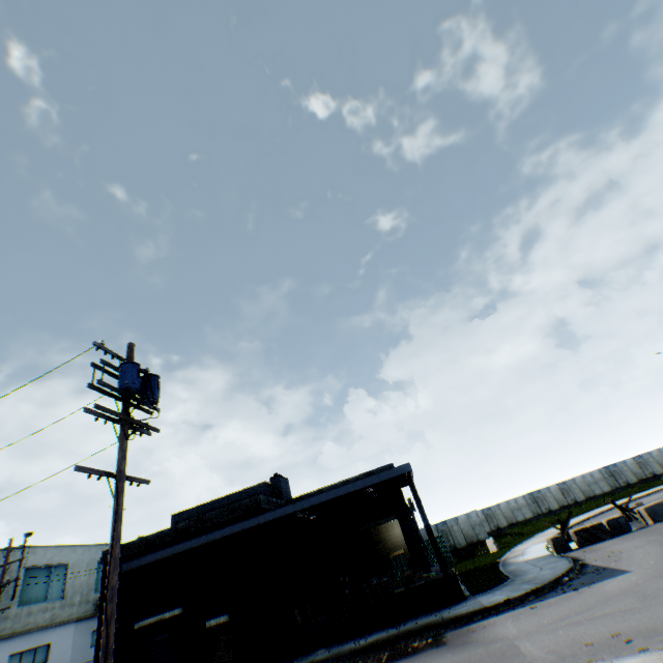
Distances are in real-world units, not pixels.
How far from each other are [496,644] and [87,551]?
33.5 m

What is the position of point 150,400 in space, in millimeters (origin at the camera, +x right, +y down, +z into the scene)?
(-5129, 1955, 9406)

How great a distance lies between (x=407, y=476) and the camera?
1791 centimetres

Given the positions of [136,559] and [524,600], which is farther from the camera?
[136,559]

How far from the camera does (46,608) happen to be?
24.0 metres

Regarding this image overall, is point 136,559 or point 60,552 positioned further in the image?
point 60,552

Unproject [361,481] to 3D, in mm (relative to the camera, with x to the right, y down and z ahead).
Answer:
(1518, 7698, 17047)

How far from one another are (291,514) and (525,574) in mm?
11945

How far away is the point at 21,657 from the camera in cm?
2195

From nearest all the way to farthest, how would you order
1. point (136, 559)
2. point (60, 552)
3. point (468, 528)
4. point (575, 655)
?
point (575, 655) → point (136, 559) → point (60, 552) → point (468, 528)

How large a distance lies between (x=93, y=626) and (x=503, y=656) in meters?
33.8

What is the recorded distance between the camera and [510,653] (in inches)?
341

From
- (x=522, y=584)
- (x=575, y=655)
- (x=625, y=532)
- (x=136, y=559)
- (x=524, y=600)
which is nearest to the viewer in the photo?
(x=575, y=655)

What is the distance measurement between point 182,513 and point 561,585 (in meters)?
21.8

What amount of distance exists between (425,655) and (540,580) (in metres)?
6.60

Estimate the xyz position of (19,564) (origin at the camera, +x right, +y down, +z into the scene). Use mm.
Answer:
(-22068, 16432, 23422)

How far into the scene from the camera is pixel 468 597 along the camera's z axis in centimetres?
1526

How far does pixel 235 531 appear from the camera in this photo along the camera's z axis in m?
17.1

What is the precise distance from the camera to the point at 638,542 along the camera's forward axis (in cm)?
1564

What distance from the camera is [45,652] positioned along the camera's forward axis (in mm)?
23312

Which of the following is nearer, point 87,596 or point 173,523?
point 173,523

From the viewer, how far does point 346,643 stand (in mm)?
14422

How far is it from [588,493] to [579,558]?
38612 millimetres
